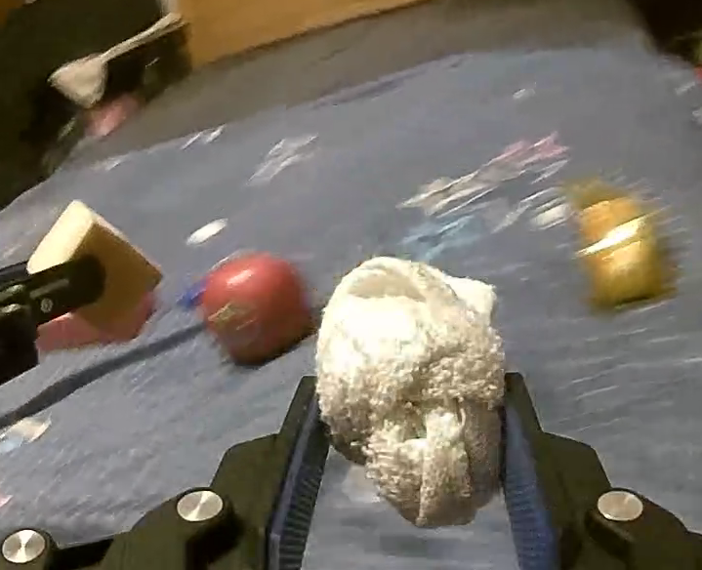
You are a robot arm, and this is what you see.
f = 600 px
Input: In three-dimensional space, how far apart are point column 181, row 83 and point column 257, row 102? No need to be exact. Don't use digits.
Output: eighty-nine centimetres
Input: How far does point column 181, row 83 lie from the point of view of this shot? No need to be exact. Don't use digits.
Output: two hundred centimetres
Input: From where this photo was taken, how far away is point column 18, row 115? No need to be exact. Don't use digits.
Output: one hundred seventy-four centimetres
Input: Is point column 111, row 568 further away from the camera than point column 333, row 391?
Output: no
Input: What distance is point column 51, row 395 from the camera at? No need to be exact. Don't use digits.
Output: forty-six centimetres
